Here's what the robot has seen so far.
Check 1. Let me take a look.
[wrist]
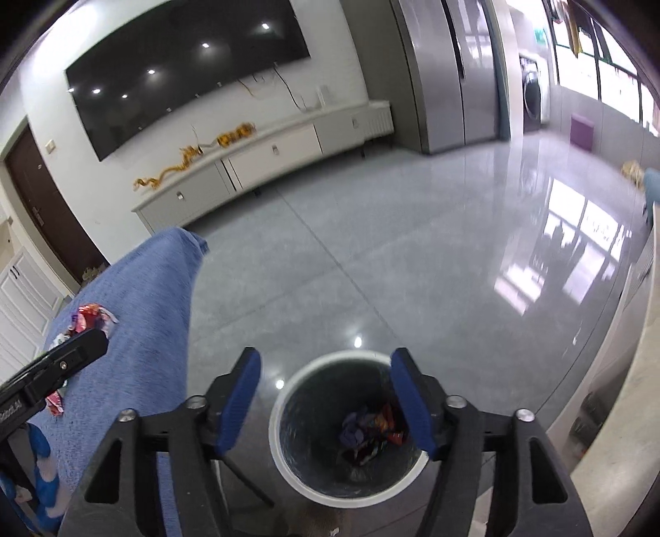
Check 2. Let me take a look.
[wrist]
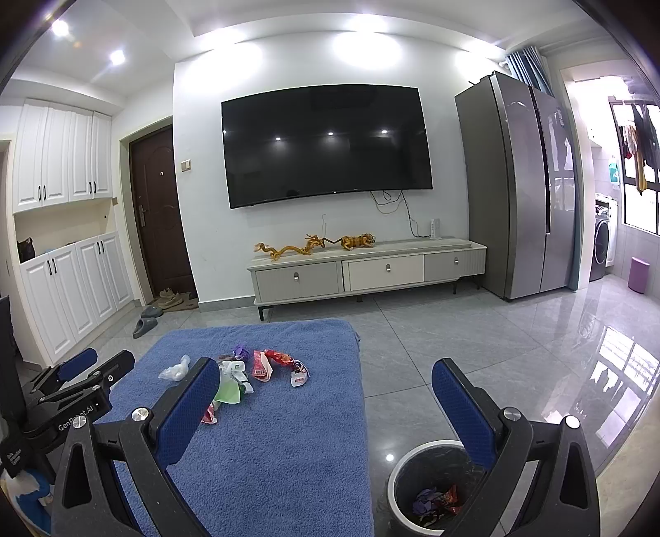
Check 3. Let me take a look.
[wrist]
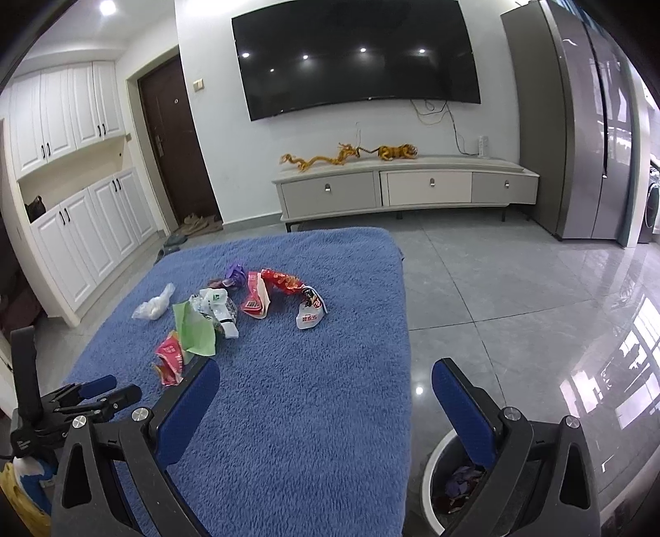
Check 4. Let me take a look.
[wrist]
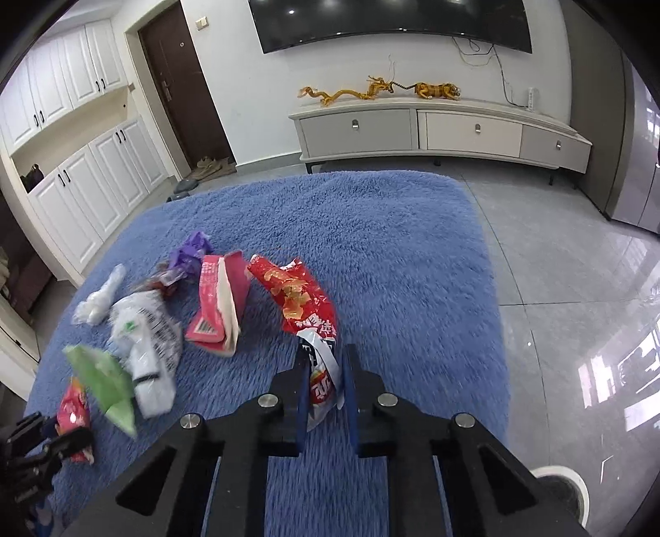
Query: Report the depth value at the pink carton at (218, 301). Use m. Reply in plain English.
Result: Depth: 0.15 m.
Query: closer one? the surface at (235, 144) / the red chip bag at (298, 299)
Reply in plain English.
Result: The red chip bag at (298, 299) is closer.
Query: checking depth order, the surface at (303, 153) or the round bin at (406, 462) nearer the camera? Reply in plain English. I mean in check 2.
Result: The round bin at (406, 462) is the nearer one.
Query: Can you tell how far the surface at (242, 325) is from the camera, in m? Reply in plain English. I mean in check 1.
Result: Roughly 0.89 m.
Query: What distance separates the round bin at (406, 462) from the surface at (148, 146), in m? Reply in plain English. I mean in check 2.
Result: approx 3.41 m
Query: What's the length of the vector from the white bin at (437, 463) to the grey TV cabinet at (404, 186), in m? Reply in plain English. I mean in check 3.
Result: Looks like 1.44 m.
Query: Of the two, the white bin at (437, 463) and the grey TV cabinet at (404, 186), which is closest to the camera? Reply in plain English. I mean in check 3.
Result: It looks like the white bin is nearer.
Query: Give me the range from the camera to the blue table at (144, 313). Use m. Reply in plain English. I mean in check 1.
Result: 0.29 m.
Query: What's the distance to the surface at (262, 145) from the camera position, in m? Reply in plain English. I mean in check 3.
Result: 1.55 m from the camera.
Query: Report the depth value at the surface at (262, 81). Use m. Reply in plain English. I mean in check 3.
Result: It's roughly 1.20 m from the lens.
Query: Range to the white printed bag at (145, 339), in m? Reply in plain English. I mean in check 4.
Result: The white printed bag at (145, 339) sits about 0.13 m away.
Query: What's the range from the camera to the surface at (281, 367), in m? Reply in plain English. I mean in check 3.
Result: Close to 0.26 m.
